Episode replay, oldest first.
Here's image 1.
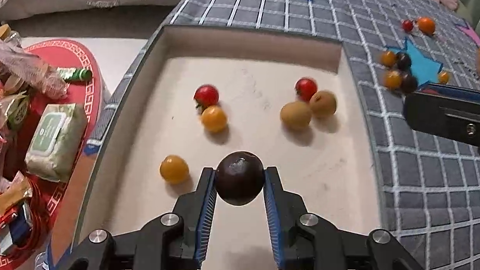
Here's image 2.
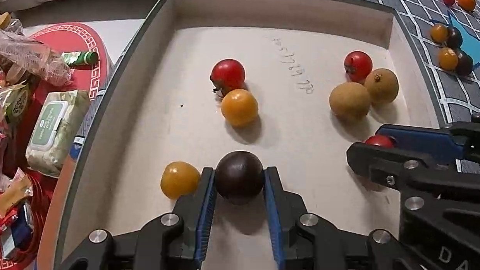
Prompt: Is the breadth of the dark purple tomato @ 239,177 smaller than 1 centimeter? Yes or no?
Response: No.

